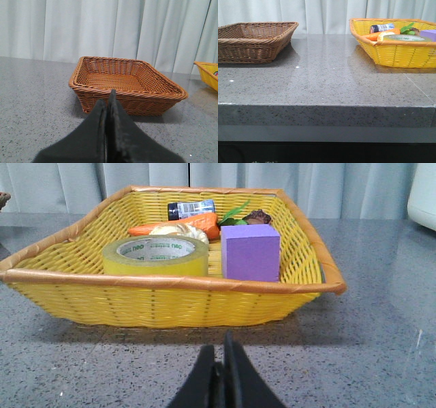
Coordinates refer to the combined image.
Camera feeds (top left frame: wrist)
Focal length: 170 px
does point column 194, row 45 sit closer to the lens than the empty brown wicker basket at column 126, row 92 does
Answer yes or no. no
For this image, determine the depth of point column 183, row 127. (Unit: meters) 0.335 meters
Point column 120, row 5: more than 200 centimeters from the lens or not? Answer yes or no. no
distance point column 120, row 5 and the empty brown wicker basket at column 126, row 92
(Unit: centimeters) 52.3 centimeters
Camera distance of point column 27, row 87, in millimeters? 454 millimeters
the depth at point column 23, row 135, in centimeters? 26.4 centimeters
